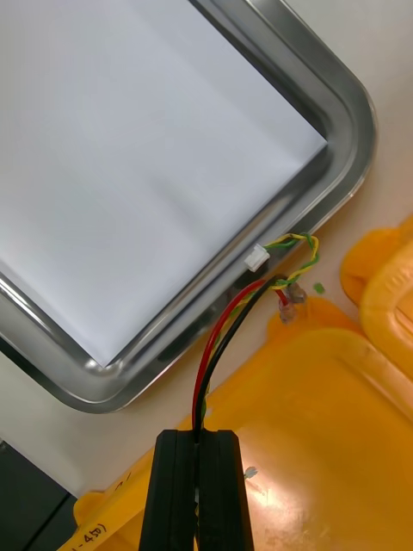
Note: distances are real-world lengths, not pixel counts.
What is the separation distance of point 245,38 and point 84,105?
0.327 ft

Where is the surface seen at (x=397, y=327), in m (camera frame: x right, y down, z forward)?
(0.088, 0.023, 0.149)

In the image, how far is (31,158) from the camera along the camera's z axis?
0.218m

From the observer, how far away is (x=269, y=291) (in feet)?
0.727

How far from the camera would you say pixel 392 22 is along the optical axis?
174 millimetres

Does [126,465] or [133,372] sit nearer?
[133,372]

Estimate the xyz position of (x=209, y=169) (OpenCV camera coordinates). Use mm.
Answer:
(6, -63, 203)

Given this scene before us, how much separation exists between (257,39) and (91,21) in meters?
0.095

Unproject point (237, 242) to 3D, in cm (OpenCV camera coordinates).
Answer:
(2.4, -2.1, 21.3)

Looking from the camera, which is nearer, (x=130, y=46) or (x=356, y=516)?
(x=130, y=46)

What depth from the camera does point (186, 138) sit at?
200 mm

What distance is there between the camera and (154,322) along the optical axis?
23.7 cm

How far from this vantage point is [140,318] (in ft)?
0.778

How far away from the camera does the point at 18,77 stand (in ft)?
0.672

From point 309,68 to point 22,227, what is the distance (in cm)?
19.9

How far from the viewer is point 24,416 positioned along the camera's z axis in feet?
0.936

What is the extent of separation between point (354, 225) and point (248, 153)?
7.7 cm

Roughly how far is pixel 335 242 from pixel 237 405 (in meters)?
0.114

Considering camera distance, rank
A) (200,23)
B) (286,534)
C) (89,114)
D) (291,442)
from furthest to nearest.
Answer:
(286,534) → (291,442) → (89,114) → (200,23)

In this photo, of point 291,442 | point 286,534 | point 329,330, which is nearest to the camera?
point 329,330

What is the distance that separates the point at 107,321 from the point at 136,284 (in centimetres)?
3.6

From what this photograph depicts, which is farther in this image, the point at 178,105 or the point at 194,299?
the point at 194,299

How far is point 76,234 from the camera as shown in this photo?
8.96 inches
